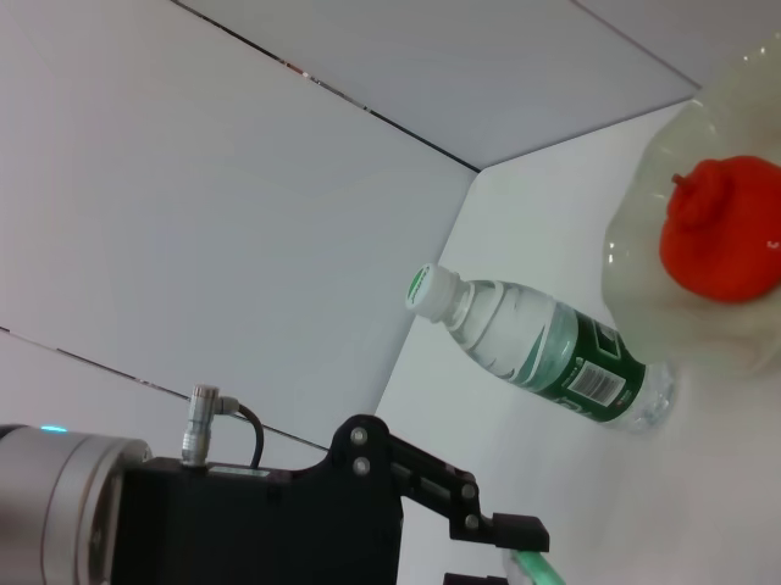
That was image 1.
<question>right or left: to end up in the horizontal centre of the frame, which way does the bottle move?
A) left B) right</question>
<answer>A</answer>
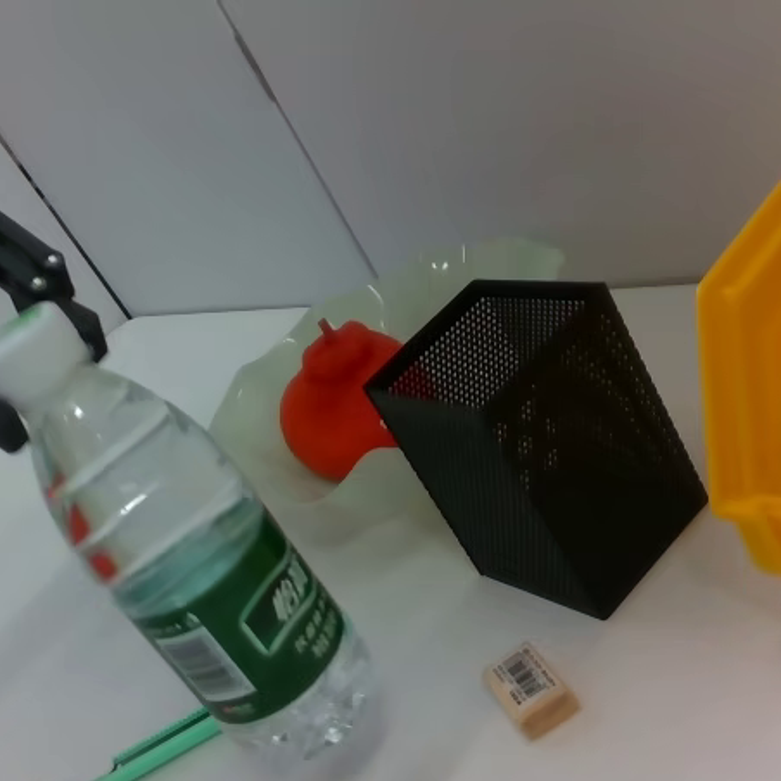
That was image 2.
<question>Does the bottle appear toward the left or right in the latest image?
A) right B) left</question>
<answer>B</answer>
